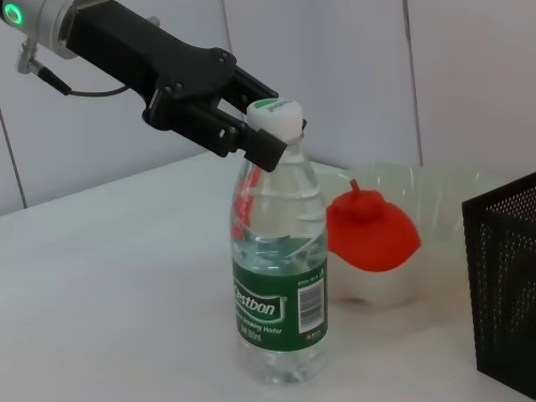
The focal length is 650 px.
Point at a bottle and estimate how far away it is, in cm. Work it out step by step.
Pixel: (280, 209)
Opposite edges: (232, 241), (326, 240)
Span in the image = sqrt((326 - 232)^2 + (241 - 240)^2) = 94 px
Physical span ≈ 5.8 cm
Depth = focal length * physical span / span in the image = 650 * 5.8 / 94 = 40.1 cm
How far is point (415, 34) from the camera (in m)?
0.656
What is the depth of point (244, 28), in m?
0.957
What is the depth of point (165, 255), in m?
0.657
